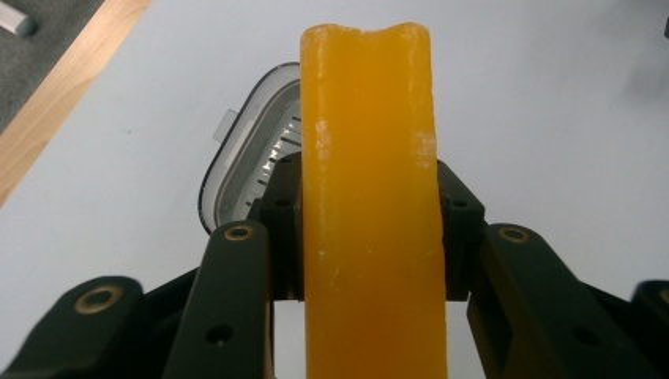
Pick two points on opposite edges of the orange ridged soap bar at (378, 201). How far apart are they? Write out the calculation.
Actual span ≈ 3.2 cm
Endpoints: (304, 203), (438, 201)
Apparent span = √((438 - 304)² + (203 - 201)²) = 134 px
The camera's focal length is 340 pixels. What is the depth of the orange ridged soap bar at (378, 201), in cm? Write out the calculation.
Distance from the camera = focal length × actual span / apparent span = 340 × 3.2 / 134 = 8.1 cm
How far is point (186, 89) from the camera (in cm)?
27.7
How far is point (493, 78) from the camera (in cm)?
26.0
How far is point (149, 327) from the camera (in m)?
0.063
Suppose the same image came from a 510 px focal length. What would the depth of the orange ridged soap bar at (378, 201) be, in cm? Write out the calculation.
Distance from the camera = focal length × actual span / apparent span = 510 × 3.2 / 134 = 12.2 cm
